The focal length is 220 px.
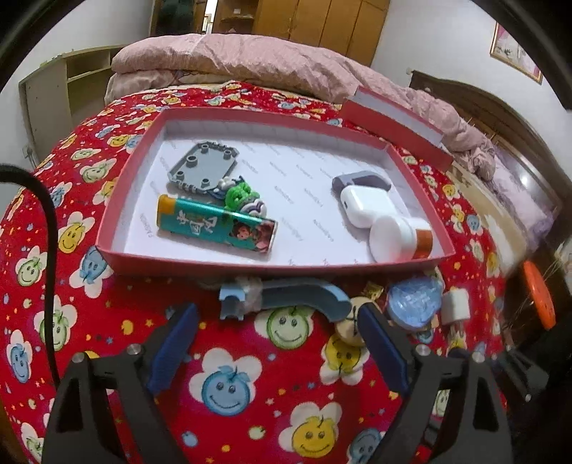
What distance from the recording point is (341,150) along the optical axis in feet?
0.82

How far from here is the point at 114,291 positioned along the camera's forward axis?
0.11 metres

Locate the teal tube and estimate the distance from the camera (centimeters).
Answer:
(218, 224), 13.5 centimeters

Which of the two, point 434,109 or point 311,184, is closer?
point 311,184

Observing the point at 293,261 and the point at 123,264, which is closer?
the point at 123,264

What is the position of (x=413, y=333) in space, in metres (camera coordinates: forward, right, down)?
(0.143, 0.112, 0.074)

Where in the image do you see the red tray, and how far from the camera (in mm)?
(250,266), 108 mm

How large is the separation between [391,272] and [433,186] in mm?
251

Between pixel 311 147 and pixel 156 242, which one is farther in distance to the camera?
pixel 311 147

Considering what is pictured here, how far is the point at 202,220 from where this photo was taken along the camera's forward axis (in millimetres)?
133

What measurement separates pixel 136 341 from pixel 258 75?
0.74 meters

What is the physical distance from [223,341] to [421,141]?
498 millimetres

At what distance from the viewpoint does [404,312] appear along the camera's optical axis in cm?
13.1

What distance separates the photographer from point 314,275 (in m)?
0.13

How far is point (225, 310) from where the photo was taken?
0.12m

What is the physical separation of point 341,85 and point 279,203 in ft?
2.27

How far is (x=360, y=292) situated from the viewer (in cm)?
14.0

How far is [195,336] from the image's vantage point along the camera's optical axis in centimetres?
11.1

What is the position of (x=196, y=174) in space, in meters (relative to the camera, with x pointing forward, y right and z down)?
(0.168, -0.067, -0.058)
